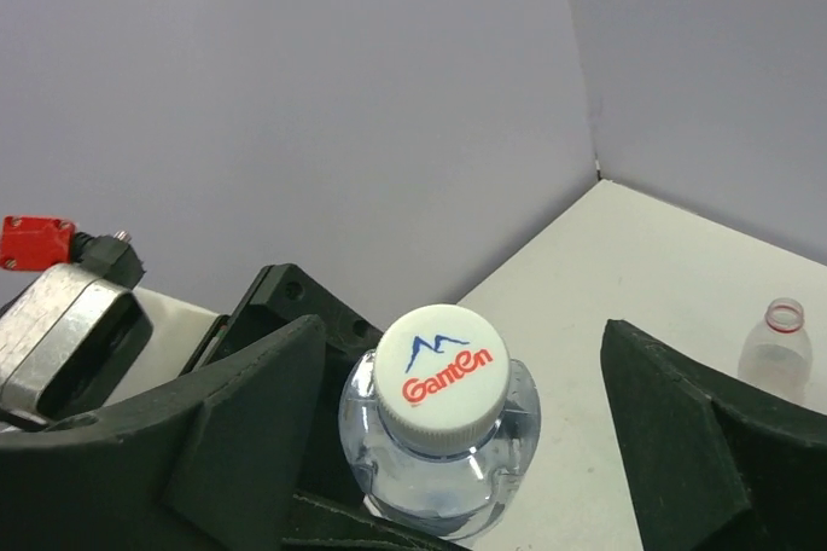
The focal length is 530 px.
Q: Quick check: is the white Ganten cap at pixel (442, 364) more than 4.2 cm away from the fingertips on the gripper, as the crow flies?
A: no
Q: Robot gripper question: is the red-lettered label at pixel (417, 388) more than 2 cm from the fingertips in a straight line?
A: yes
